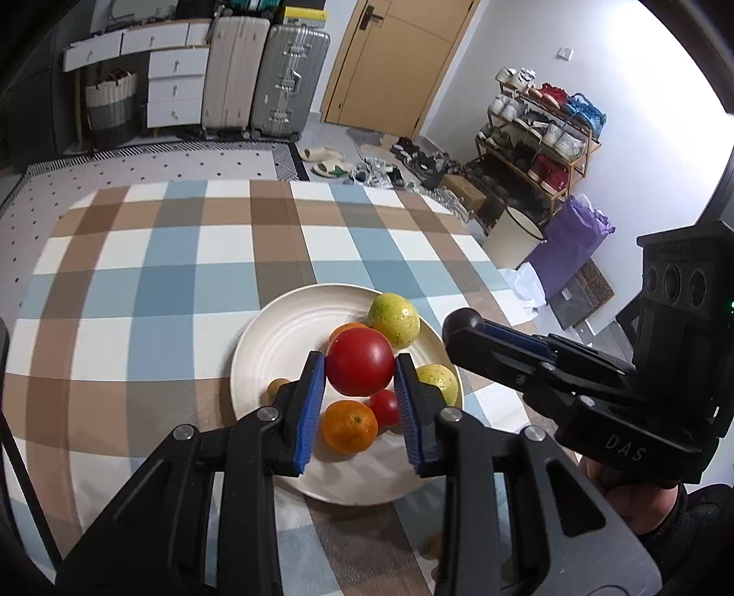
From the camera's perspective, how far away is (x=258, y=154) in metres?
1.33

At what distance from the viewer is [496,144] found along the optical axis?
1352mm

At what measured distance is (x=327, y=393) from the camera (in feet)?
0.73

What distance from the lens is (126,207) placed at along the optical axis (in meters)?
0.27

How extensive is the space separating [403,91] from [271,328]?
2.41 metres

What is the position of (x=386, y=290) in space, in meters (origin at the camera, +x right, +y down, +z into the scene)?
(0.030, 0.003, 0.329)

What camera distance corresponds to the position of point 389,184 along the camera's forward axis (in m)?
1.34

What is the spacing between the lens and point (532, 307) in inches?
46.91

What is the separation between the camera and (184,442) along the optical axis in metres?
0.06

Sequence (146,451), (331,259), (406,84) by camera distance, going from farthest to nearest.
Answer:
(406,84) → (331,259) → (146,451)

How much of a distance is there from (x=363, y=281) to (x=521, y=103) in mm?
1608

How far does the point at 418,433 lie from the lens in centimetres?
7.6

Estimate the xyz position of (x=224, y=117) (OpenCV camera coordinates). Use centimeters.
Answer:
(-77.3, -97.5, 126.1)

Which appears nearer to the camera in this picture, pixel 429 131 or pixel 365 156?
pixel 365 156

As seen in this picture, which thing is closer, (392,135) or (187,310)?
(187,310)

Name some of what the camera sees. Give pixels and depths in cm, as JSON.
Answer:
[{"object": "red tomato", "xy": [360, 362], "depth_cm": 11.4}, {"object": "plate", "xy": [275, 339], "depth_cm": 23.1}]

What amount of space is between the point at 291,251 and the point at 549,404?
29.4cm

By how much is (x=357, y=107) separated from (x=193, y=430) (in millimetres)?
2396
